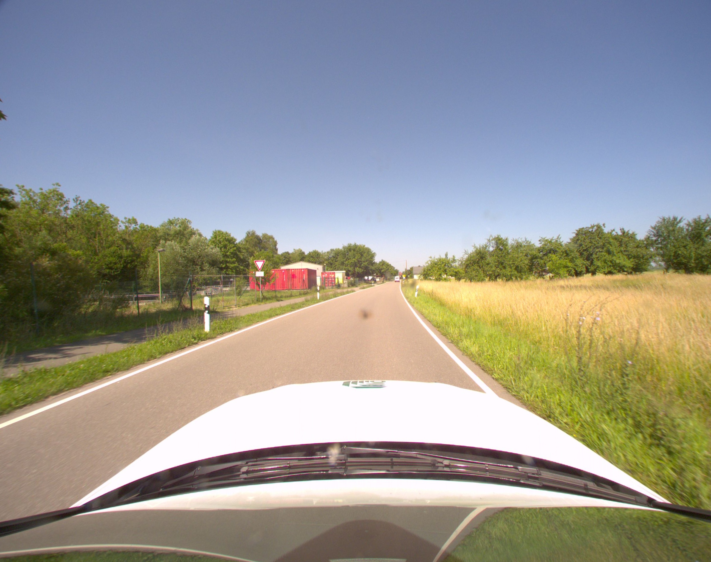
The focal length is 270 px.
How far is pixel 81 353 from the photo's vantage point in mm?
5685

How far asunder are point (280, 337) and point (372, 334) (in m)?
2.49

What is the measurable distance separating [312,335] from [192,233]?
227ft

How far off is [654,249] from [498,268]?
21.0 m

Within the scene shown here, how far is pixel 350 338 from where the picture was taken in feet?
22.7

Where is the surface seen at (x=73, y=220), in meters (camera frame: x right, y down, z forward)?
(-44.23, -8.94, 40.97)

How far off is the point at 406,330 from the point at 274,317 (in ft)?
19.1

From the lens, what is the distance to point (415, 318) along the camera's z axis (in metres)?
10.1

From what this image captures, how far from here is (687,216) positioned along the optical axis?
3600cm

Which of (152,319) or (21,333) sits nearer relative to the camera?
(21,333)

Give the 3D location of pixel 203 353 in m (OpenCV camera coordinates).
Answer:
(-3.35, 1.56, 5.69)

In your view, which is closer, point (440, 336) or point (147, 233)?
point (440, 336)

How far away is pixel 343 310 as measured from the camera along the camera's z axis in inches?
526

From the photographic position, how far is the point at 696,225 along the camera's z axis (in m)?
35.3

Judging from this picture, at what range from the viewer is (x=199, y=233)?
214ft

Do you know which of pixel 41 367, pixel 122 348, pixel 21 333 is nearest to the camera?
pixel 41 367

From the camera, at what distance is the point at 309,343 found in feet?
20.9

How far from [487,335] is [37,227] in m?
54.7

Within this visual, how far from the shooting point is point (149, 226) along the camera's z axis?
54558 millimetres

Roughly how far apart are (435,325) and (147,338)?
27.0 ft

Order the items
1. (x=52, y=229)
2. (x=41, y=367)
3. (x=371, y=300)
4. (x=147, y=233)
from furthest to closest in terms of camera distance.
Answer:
(x=147, y=233) → (x=52, y=229) → (x=371, y=300) → (x=41, y=367)

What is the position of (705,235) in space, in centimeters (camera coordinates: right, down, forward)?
(4698, -594, 3627)

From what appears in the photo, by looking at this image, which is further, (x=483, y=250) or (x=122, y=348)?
(x=483, y=250)
